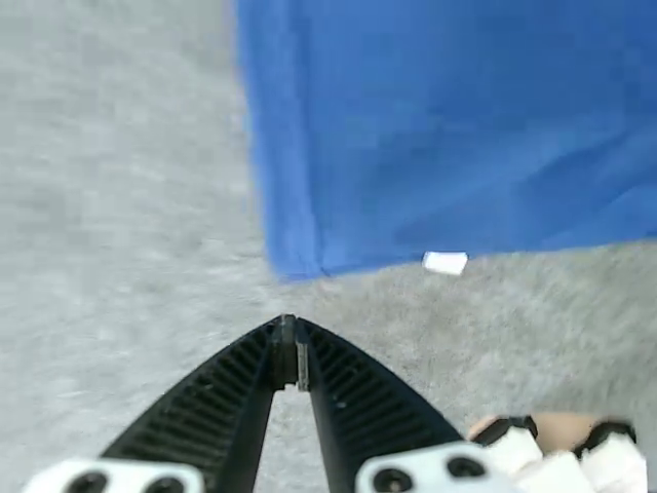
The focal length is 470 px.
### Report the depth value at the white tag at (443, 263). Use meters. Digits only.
0.184

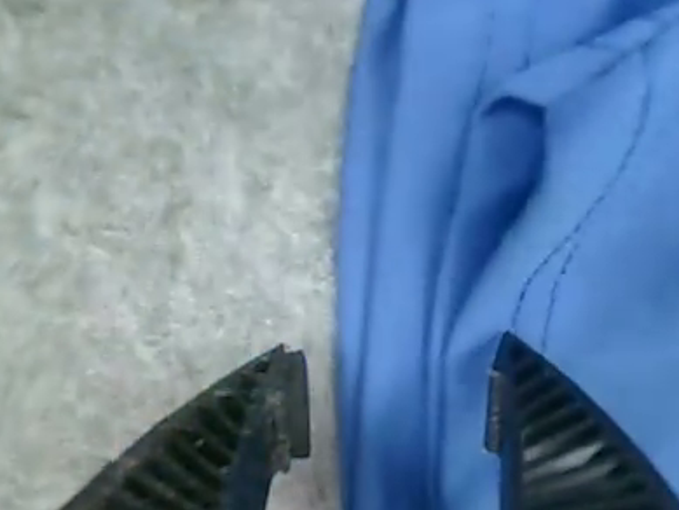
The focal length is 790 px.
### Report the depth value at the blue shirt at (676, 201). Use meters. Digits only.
0.114

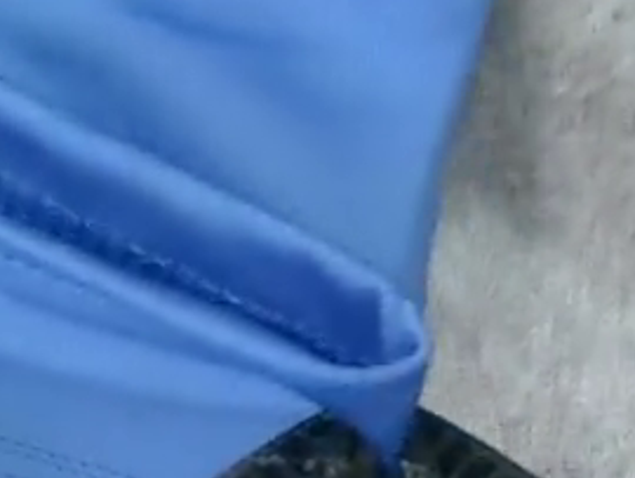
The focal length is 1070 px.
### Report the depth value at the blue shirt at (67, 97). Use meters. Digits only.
0.167

